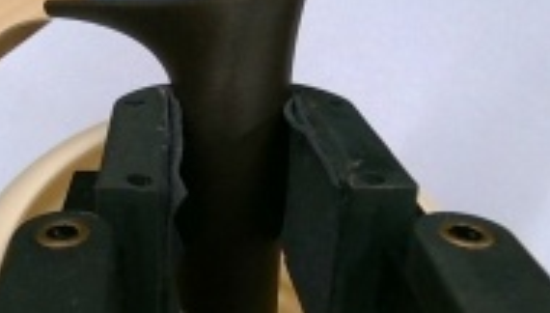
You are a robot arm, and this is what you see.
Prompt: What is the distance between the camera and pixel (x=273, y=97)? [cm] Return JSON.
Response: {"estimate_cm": 10.1}

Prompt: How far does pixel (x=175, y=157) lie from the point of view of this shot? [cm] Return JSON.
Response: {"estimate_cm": 8.9}

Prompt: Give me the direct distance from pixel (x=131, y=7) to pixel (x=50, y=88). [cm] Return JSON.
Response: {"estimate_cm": 19.0}

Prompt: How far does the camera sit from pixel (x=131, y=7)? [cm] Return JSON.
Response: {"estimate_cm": 9.7}

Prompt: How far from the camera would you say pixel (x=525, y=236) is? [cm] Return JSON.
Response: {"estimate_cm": 24.9}

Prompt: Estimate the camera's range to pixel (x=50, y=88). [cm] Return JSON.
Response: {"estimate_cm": 27.1}

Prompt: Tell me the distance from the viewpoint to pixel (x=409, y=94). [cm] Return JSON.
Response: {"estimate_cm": 29.4}

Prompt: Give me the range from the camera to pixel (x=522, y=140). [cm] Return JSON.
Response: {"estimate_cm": 28.3}

